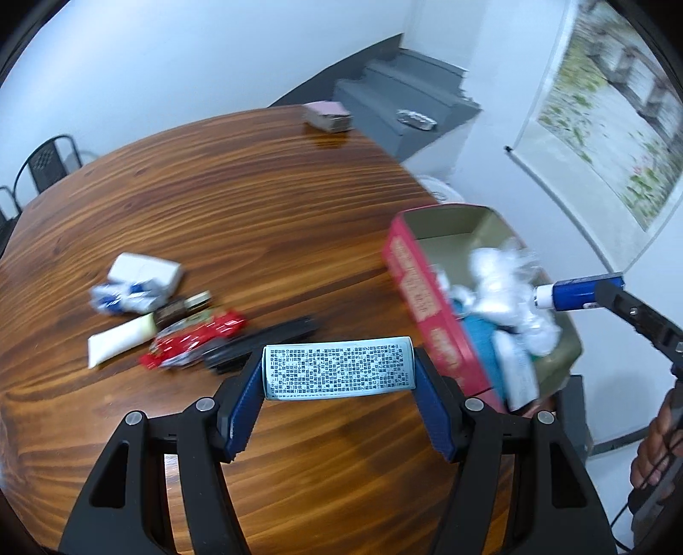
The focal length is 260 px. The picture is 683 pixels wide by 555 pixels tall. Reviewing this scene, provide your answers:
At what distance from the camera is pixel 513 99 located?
0.756 metres

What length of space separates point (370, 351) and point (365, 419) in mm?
132

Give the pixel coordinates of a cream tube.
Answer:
(121, 340)

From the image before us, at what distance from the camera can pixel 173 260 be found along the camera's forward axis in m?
0.269

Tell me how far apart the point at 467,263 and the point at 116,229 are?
515 mm

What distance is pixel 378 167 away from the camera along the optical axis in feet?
1.417

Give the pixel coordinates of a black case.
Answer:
(260, 342)

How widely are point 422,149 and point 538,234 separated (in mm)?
700

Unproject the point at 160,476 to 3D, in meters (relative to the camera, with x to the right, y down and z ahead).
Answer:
(-0.055, 0.059, 0.050)

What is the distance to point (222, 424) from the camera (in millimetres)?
66

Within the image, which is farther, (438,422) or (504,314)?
(504,314)

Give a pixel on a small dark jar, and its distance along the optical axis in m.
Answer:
[181,310], 0.216 m

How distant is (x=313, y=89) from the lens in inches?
57.77

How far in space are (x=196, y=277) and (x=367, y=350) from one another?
0.761 ft

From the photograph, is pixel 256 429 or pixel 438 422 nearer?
pixel 438 422

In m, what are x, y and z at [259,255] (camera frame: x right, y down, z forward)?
(-0.088, -0.033, 0.288)

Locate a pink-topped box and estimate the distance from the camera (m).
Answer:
(328, 115), 0.464 m

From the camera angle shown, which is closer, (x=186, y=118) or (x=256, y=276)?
(x=256, y=276)

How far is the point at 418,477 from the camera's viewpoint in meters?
0.175

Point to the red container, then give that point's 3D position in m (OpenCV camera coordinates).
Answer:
(420, 299), at (0.082, 0.014, 0.248)

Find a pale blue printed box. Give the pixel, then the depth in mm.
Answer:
[338,368], 101 mm

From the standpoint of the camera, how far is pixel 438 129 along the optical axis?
1056 millimetres

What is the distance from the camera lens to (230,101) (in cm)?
131.9
